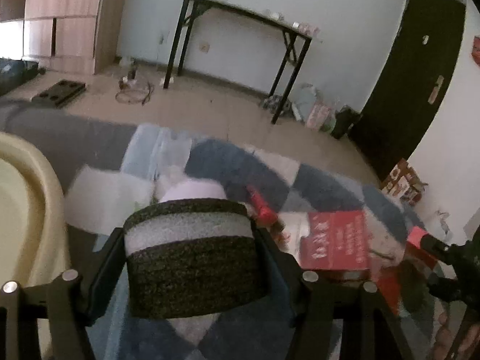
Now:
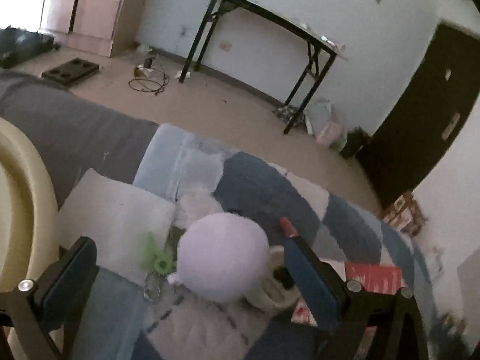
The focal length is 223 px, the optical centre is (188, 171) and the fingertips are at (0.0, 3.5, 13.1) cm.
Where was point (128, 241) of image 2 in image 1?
[119, 212]
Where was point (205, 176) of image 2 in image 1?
[177, 159]
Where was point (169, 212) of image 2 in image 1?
[150, 189]
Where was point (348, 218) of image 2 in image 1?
[321, 183]
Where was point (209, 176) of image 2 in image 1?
[181, 158]
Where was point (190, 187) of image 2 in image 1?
[166, 169]
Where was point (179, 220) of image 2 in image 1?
[158, 194]
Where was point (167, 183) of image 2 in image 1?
[146, 168]
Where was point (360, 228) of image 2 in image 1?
[337, 191]
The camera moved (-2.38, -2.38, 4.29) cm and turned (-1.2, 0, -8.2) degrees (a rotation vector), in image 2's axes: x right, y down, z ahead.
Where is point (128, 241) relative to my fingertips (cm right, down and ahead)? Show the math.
Match in image 1: (119, 212)
Lens distortion: small
Without the rotation = (119, 212) rotated by (1.2, 0, 8.2) degrees = (114, 197)
Parallax in y = 197 - 241 = -44 px
Pixels from centre = 197 - 171 = 26 px
Depth = (focal length * move down - pixels from centre * move ahead) / parallax = (223 * (-2.38) - 26 * 4.29) / (-44) = (-530.74 - 111.54) / (-44) = -642.28 / (-44) = 14.6 cm
Right of the camera ≈ -4.2 cm
Down from the camera ≈ 4.9 cm
From the fingertips = (right, down, depth) - fingertips = (-4.2, 4.9, 14.6) - (0.0, 3.5, 13.1) = (-4.2, 1.4, 1.5) cm
Between the fingers? maybe
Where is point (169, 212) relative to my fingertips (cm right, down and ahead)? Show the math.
Match in image 1: (150, 189)
Lens distortion: small
Without the rotation = (150, 189) rotated by (1.2, 0, 8.2) degrees = (148, 179)
Parallax in y = 179 - 212 = -33 px
Pixels from centre = 179 - 171 = 8 px
Depth = (focal length * move down - pixels from centre * move ahead) / parallax = (223 * (-2.38) - 8 * 4.29) / (-33) = (-530.74 - 34.32) / (-33) = -565.06 / (-33) = 17.1 cm
Right of the camera = (x - centre x) * depth / focal length = (169 - 188) * 17.1 / 223 = -1.5 cm
Down from the camera = (y - centre y) * depth / focal length = (212 - 171) * 17.1 / 223 = 3.1 cm
From the fingertips = (right, down, depth) - fingertips = (-1.5, 3.1, 17.1) - (0.0, 3.5, 13.1) = (-1.5, -0.4, 4.0) cm
Between the fingers? no
